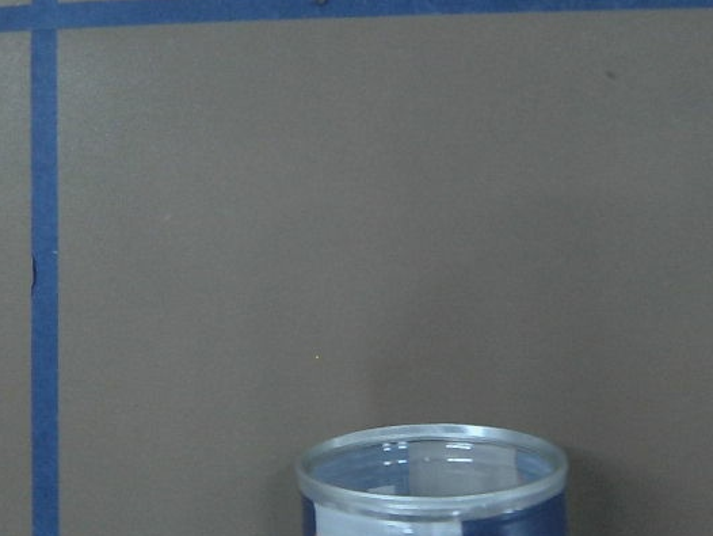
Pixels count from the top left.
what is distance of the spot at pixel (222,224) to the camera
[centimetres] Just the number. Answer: 22.4
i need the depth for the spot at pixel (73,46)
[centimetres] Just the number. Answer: 23.1
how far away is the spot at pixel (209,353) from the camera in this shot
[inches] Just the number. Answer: 8.8
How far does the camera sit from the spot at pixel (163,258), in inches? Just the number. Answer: 8.9
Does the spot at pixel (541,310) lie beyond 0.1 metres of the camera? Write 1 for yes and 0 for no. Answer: 1
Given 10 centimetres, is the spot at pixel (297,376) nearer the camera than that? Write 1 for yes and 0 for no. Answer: 0
